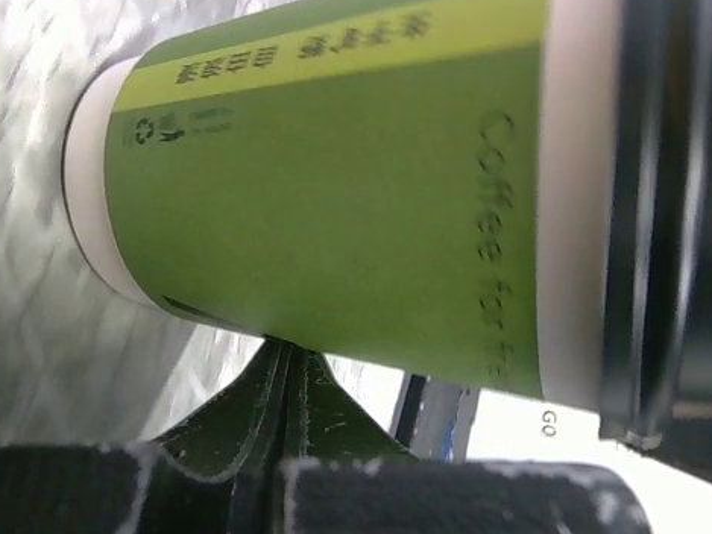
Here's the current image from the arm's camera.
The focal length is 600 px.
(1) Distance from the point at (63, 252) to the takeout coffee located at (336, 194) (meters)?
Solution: 0.068 meters
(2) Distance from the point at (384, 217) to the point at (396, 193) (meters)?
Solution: 0.004 meters
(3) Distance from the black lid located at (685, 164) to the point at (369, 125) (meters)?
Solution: 0.038 meters
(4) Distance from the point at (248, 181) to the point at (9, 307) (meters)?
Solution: 0.055 meters
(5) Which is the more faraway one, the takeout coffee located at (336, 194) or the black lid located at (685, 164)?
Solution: the takeout coffee
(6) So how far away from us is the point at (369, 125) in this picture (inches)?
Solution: 3.2 inches
